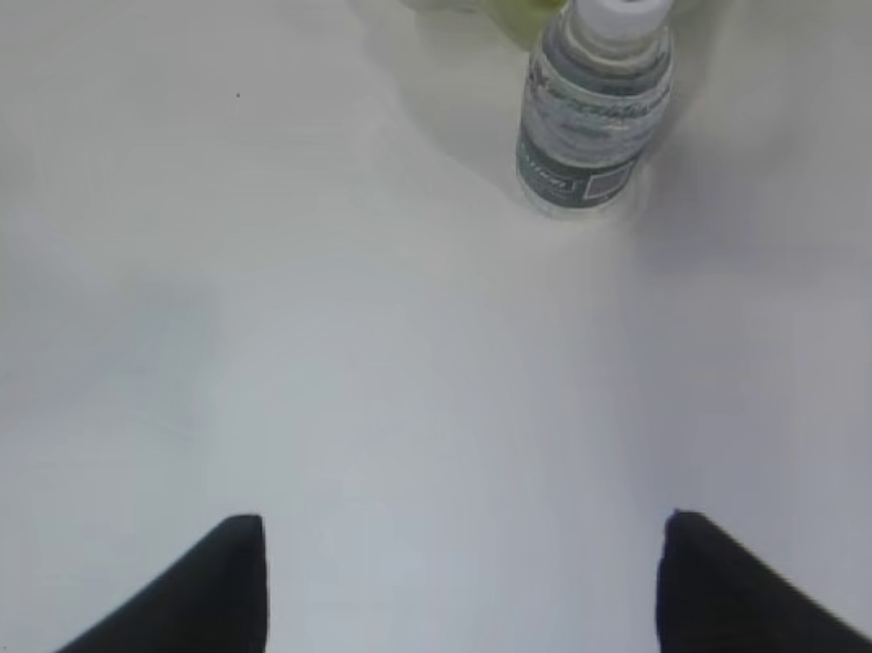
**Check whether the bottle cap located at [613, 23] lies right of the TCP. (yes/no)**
Yes.

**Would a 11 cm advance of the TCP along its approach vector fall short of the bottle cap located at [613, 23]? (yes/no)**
Yes.

